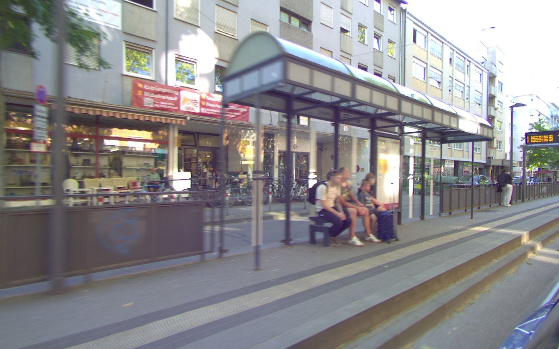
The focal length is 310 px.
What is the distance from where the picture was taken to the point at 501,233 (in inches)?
245

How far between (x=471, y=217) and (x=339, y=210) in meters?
5.73

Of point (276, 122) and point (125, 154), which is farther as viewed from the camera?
point (276, 122)

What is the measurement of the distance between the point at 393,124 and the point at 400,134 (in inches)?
43.5

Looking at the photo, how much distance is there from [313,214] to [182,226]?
14.3 feet

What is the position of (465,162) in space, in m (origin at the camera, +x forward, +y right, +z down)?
(35.43, 21.17, -1.35)

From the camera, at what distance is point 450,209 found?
395 inches

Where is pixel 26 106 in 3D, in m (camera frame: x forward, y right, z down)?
(10.31, -8.52, -2.20)

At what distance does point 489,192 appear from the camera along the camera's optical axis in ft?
41.8

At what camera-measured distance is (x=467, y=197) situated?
437 inches

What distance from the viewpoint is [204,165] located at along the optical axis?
1649 centimetres

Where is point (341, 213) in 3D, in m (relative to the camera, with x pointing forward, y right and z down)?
(5.18, 1.05, 0.63)

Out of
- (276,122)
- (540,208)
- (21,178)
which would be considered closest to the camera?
(21,178)

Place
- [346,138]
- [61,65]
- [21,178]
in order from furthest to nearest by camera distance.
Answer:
[346,138] > [21,178] > [61,65]

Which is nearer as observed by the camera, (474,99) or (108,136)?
(108,136)

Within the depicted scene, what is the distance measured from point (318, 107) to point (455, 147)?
32778mm

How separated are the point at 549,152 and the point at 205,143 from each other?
159 ft

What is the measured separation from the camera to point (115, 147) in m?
27.7

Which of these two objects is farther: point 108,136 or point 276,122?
point 276,122

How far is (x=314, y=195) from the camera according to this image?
5.47 m

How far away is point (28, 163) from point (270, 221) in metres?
8.52

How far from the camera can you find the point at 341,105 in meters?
6.11

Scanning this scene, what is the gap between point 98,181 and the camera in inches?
452
